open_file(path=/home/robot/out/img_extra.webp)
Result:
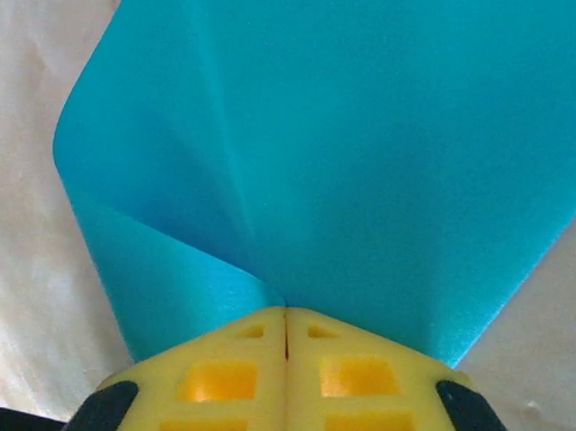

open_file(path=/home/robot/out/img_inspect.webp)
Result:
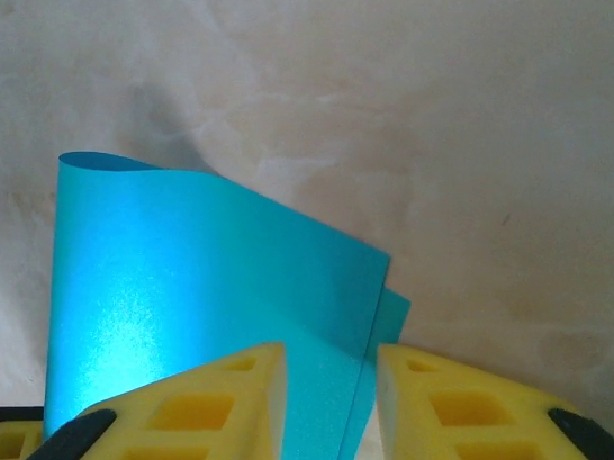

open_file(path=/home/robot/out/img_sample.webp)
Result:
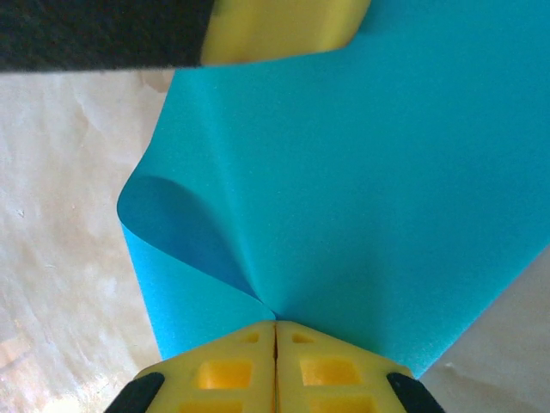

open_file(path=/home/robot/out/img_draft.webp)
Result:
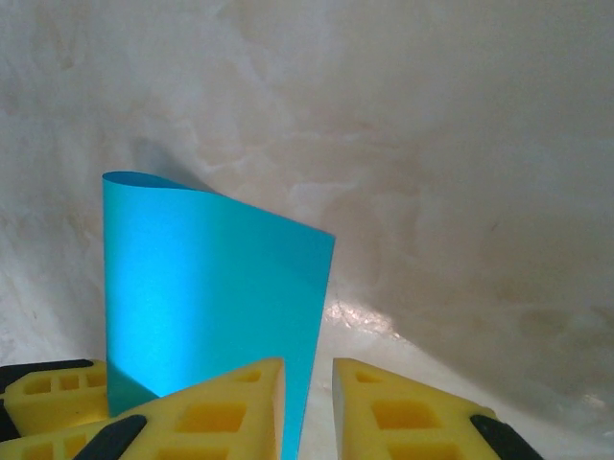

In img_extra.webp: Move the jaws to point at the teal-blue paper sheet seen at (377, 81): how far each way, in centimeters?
right: 1.5 / up: 5.0

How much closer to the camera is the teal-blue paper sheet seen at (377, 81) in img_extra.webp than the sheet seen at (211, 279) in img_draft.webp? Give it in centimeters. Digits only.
5.9

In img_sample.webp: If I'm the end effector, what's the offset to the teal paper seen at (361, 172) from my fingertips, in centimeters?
right: 1.9 / up: 4.7 / forward: 0.3

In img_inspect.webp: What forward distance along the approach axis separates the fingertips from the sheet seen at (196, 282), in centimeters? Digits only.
2.2

